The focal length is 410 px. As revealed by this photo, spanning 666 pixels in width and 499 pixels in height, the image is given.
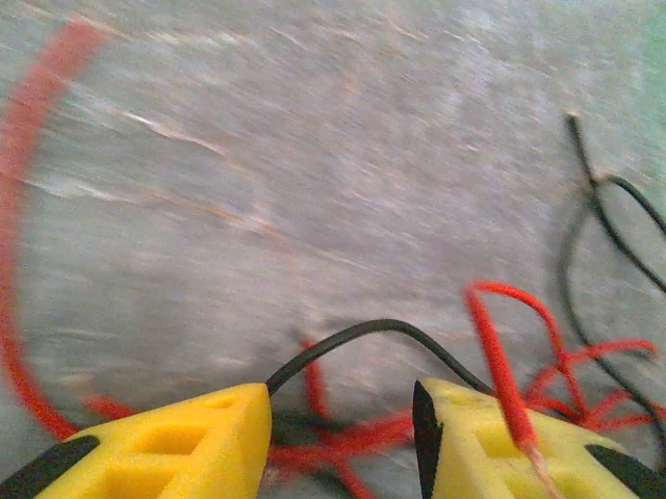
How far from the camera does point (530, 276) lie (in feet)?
0.512

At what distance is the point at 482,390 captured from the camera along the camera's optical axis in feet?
0.446

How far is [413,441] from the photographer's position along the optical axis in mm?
124

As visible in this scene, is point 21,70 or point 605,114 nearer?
point 21,70

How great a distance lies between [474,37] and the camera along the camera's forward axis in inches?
6.34

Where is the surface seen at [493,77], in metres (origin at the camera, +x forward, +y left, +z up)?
(0.163, -0.066, 0.069)

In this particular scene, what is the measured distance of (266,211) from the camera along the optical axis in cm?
11.4

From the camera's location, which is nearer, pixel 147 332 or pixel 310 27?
pixel 147 332

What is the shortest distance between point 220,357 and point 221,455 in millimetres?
36

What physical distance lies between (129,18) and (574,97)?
7.22 inches

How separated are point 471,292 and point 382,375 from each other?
45 millimetres

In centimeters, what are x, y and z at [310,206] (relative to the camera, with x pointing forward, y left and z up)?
(12.0, 0.5, 1.3)

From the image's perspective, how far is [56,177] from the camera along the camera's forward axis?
93 millimetres

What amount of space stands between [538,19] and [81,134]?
0.191 meters

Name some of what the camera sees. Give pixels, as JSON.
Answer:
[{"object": "black wire", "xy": [375, 324]}]

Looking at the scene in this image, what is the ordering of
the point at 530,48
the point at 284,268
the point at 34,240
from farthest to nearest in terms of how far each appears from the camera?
the point at 530,48 > the point at 284,268 > the point at 34,240

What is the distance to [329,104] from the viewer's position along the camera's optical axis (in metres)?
0.127

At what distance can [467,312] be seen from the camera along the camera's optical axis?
0.141m
